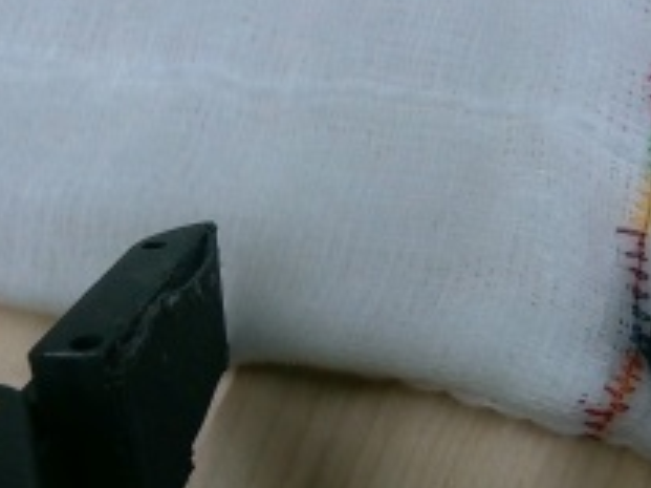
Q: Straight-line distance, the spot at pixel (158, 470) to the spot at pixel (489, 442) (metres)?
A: 0.05 m
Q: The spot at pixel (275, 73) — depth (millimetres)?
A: 114 mm
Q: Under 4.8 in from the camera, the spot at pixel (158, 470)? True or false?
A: true
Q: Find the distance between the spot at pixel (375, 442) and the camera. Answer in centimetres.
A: 10 cm
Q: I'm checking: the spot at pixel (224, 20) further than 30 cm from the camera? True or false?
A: false
